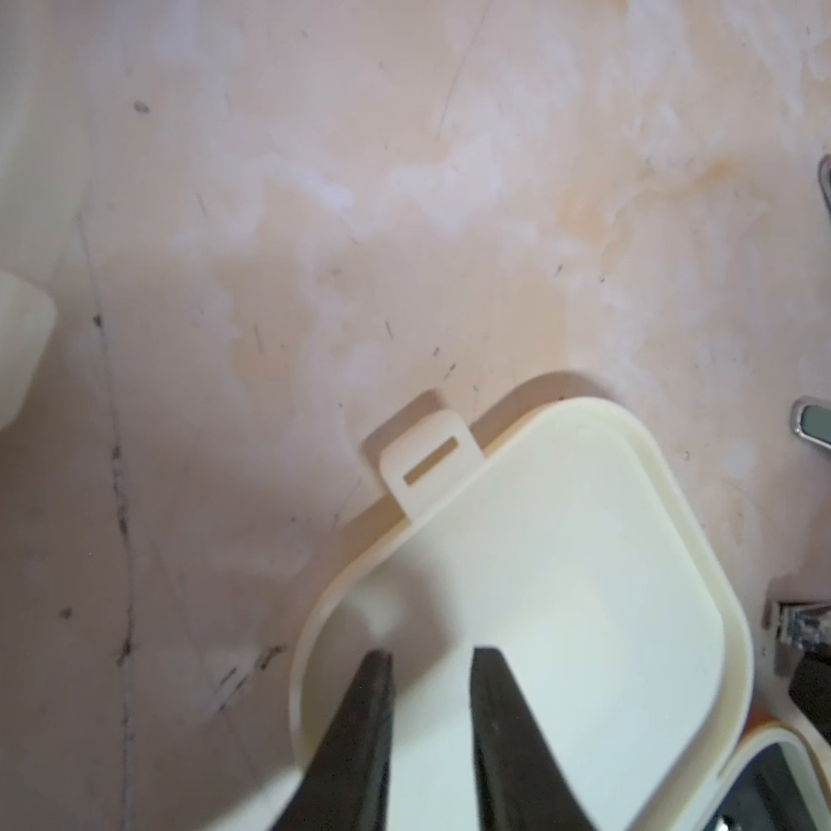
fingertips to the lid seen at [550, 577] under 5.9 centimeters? yes
